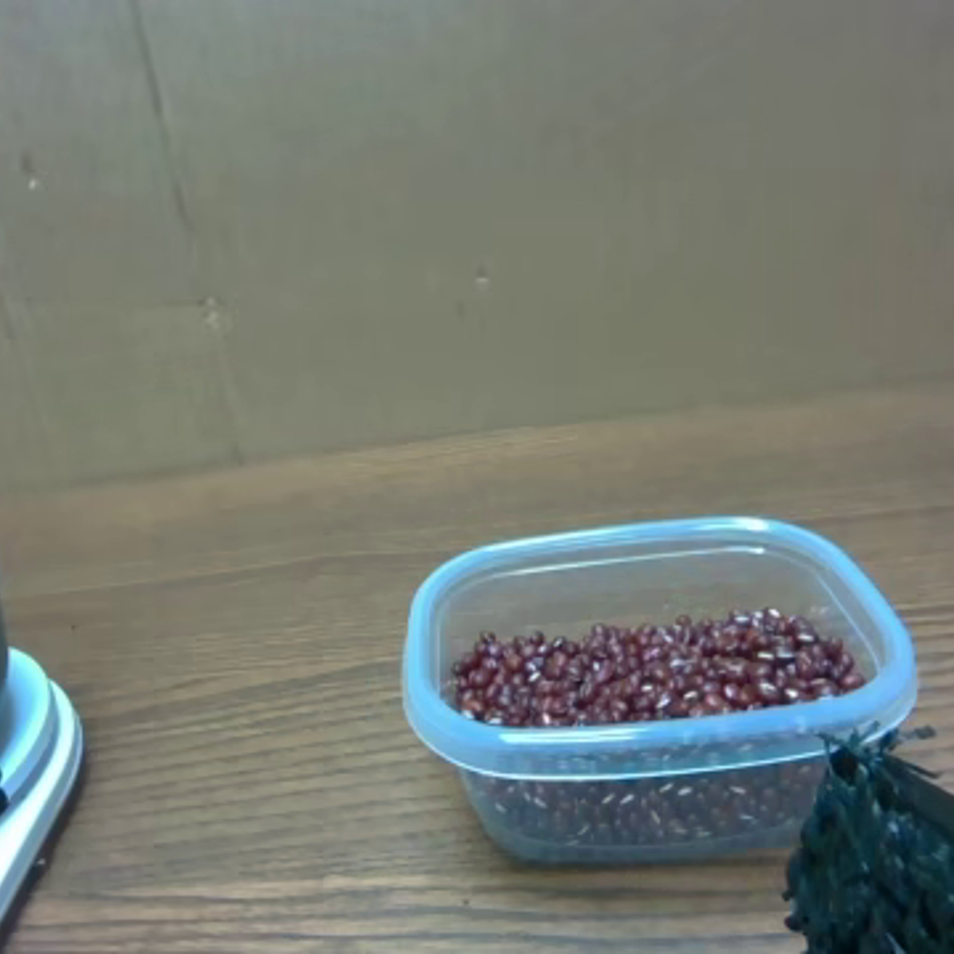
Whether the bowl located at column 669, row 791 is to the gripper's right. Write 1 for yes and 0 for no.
1

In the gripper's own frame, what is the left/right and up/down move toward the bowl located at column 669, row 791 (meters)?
0.080 m right / 0.124 m down.

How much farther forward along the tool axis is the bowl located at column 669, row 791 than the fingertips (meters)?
0.125 m.

